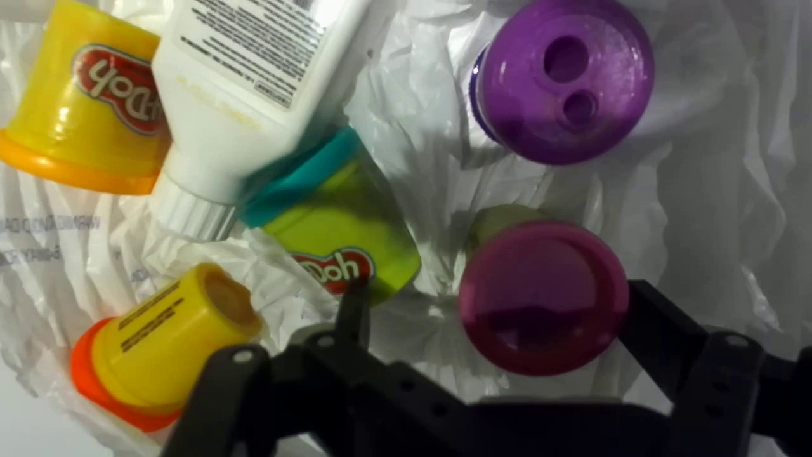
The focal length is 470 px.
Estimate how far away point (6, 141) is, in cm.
15.2
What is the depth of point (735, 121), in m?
0.153
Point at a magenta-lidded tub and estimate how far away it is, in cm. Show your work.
Pixel: (545, 298)
Opposite edges: (458, 298), (629, 298)
Size in pixels = 629 - 458 = 171 px
Physical size: about 5.2 cm
Depth = focal length * physical size / size in pixels = 470 * 5.2 / 171 = 14.3 cm
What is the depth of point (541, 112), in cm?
12.5
